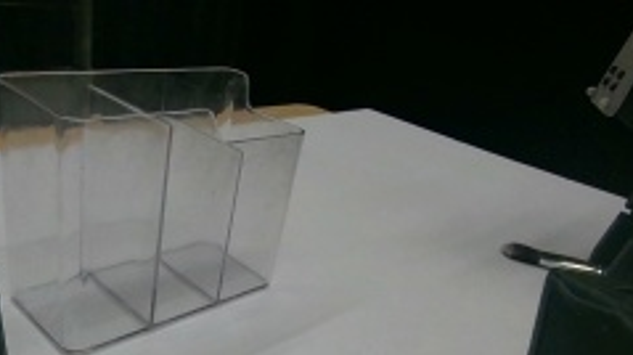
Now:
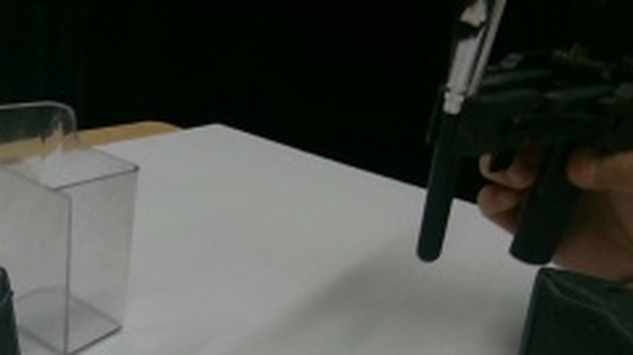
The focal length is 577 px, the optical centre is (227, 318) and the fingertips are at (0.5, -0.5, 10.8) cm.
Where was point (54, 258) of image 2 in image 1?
[220, 210]
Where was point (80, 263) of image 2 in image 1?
[241, 219]
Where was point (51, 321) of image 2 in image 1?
[207, 270]
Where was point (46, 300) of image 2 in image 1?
[205, 251]
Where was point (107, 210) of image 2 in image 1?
[271, 170]
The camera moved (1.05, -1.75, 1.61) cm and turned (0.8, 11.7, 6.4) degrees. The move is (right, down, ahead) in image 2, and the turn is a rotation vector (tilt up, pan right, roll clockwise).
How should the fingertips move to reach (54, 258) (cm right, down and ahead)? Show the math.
Same point in image 1: (220, 210)
Lens distortion: small
Corrected for the turn = (220, 210) rotated by (-0.8, -11.7, -6.4) degrees = (89, 224)
Disparity in x = 89 - 54 = 35 px
Pixels from centre = 89 - 227 = -138 px
Depth = (focal length * move right - pixels from centre * move ahead) / disparity = (577 * 1.05 - (-138) * 1.61) / 35 = (605.85 - (-222.18)) / 35 = 828.03 / 35 = 23.7 cm
Right of the camera = (x - centre x) * depth / focal length = (54 - 227) * 23.7 / 577 = -7.1 cm
Down from the camera = (y - centre y) * depth / focal length = (258 - 318) * 23.7 / 577 = -2.5 cm
From the fingertips = (right, down, depth) - fingertips = (-7.1, -2.5, 23.7) - (0.5, -0.5, 10.8) = (-7.6, -2.0, 12.9) cm
If I closed now, would that point be between the fingertips? no
